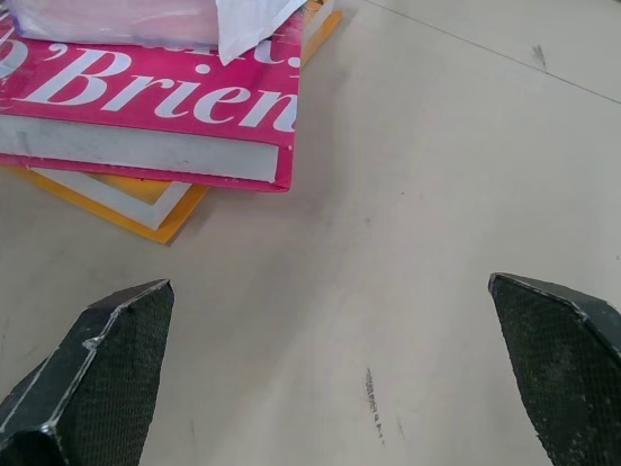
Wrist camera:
- Camera distance of the spot at pixel (335, 457)? Report lengths in centimetres.
- 16.4 cm, roughly.
- The spot at pixel (143, 208) vs the spot at pixel (461, 180): is the first one farther from the camera? Yes or no?
- no
- How far is the spot at pixel (143, 208) located from the book seen at (140, 90)? Report lengths in centimetres.
- Best guess: 5.1 cm.
- In terms of depth, which comes first from the camera: the spot at pixel (371, 99) or the book seen at (140, 90)?
- The book seen at (140, 90), by the look of it.
- Compare the depth of the spot at pixel (9, 215) and the spot at pixel (320, 3); which is closer to the camera?
- It looks like the spot at pixel (9, 215) is nearer.
- Say the depth of the spot at pixel (331, 144). Report lengths in centimetres.
- The depth is 25.2 cm.
